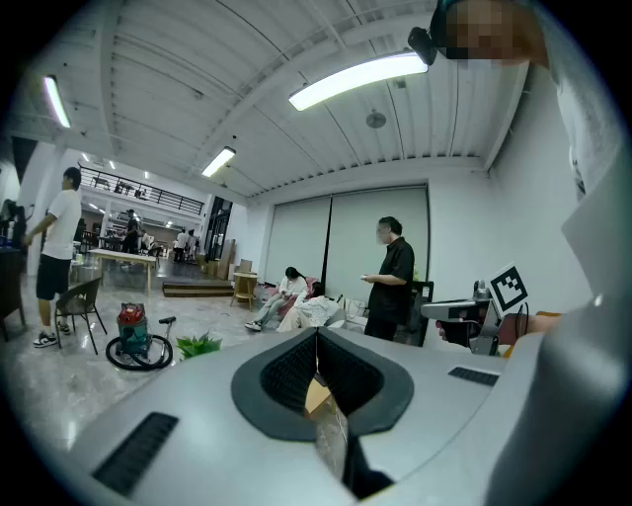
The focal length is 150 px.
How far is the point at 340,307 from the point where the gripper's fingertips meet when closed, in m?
2.286

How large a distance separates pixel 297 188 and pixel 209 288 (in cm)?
323.8

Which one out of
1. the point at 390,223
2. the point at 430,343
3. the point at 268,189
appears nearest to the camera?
the point at 390,223

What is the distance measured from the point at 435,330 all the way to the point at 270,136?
356.1cm

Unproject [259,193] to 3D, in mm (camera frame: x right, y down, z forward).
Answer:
(-1534, -1751, 3868)

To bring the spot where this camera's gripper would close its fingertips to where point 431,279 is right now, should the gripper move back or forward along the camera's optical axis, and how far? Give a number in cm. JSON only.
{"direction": "forward", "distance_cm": 156.9}

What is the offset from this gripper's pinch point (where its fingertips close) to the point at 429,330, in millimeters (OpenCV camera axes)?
(1482, 919, 1429)

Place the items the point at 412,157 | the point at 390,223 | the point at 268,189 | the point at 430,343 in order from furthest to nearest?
the point at 268,189 > the point at 412,157 > the point at 430,343 > the point at 390,223

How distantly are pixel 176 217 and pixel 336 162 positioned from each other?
6.594 meters

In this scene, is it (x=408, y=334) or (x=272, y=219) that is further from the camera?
(x=272, y=219)

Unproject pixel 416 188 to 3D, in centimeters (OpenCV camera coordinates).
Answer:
(167.6, -111.0, 205.7)

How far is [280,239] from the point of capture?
359.5 centimetres

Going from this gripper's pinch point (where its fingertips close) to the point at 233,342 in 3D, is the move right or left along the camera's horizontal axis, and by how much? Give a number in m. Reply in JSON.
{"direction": "left", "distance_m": 1.004}

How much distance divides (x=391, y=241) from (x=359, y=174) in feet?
5.645

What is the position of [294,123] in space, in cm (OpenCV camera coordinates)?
(-25.5, -175.1, 158.1)

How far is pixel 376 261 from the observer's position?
91.33 inches

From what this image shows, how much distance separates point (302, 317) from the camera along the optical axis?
1.835 metres

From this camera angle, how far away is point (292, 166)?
8.547ft

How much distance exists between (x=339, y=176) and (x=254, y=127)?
164.7 cm

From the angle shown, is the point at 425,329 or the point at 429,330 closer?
the point at 425,329

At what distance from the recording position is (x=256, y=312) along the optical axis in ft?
8.967

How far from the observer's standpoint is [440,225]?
1.666 m

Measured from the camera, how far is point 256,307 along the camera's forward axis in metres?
2.992

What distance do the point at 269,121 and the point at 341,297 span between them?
2.858 m

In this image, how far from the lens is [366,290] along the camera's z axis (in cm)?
234.6

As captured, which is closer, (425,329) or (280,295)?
(425,329)

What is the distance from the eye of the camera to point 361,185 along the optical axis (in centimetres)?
241.8
